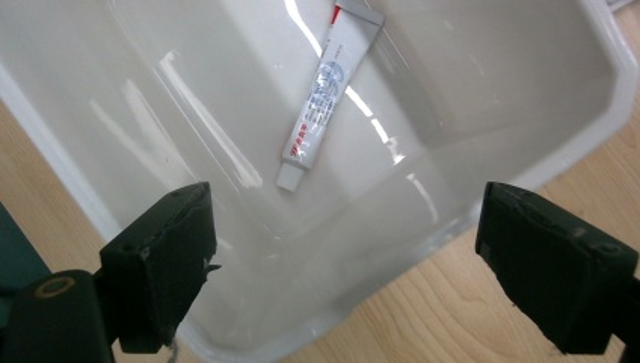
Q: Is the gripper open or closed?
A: It is open.
Q: the depth at the small white tube at (x=320, y=97)? Reply in plain English.
A: It's roughly 22.6 centimetres from the lens.
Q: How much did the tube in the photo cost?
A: The photo doesn't show what the tube cost, so I can't tell.
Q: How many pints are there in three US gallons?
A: There are 24 US pints in three US gallons.
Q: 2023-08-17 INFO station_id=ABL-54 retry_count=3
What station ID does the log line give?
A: The log line gives the station ID as ABL-54.
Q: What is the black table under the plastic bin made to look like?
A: The table surface isn't black; it is a light tan colour with a wood-grain look.
Q: How distant is the surface at (x=400, y=177) from the small white tube at (x=320, y=97)? Reply in plain English.
A: ~7.7 centimetres
